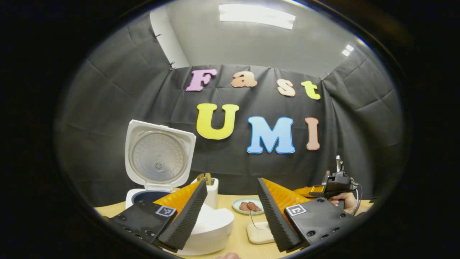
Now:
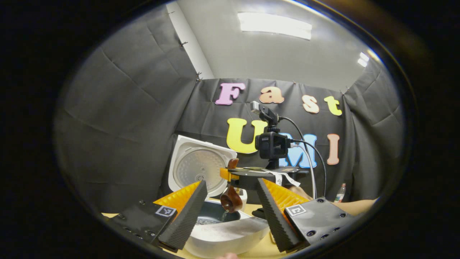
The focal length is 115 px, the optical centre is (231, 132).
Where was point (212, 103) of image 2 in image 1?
[183, 90]
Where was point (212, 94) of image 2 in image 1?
[183, 81]
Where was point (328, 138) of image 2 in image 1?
[306, 122]
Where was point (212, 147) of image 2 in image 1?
[168, 130]
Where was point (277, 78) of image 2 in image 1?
[252, 63]
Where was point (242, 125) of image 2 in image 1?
[213, 110]
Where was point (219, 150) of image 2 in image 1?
[175, 134]
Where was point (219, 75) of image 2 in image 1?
[194, 63]
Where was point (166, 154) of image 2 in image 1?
hidden
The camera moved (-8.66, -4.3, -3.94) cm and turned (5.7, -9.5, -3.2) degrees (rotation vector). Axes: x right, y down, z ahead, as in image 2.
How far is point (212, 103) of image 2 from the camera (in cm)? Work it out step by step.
Same point in image 1: (183, 90)
Lens distortion: too large to triangulate
Estimated depth ≈ 111.3 cm
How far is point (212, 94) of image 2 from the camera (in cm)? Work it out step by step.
Same point in image 1: (183, 81)
Lens distortion: too large to triangulate
Estimated depth ≈ 115.9 cm
